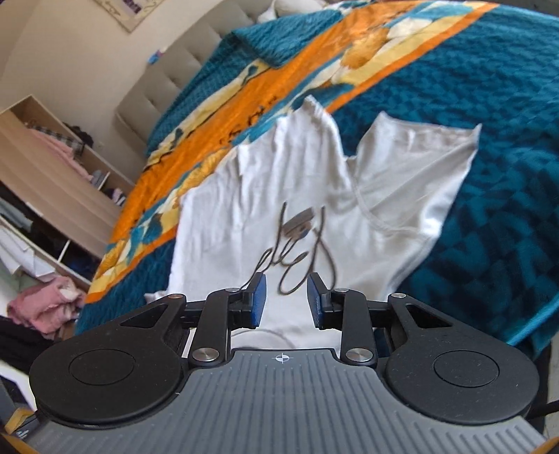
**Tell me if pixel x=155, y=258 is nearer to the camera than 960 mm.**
yep

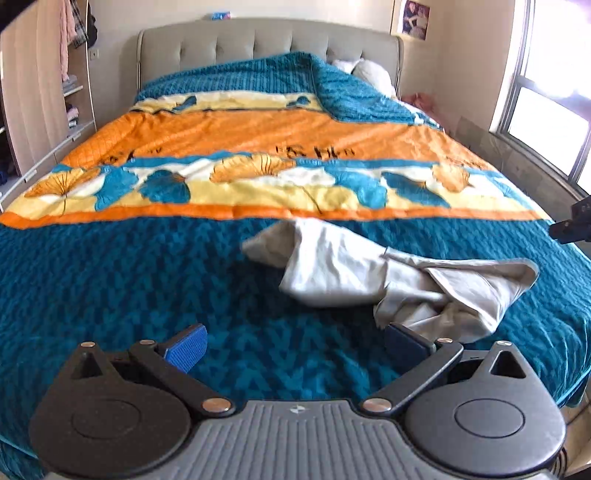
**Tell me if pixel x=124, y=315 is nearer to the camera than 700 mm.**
yep

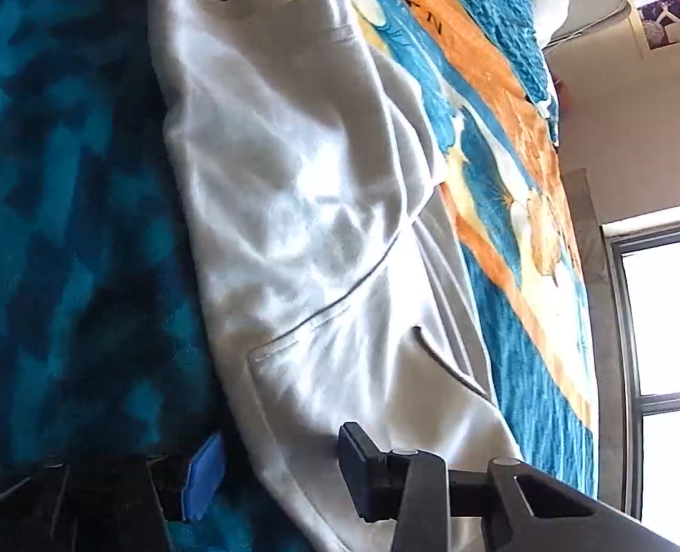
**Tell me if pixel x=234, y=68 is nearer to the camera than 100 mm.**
nope

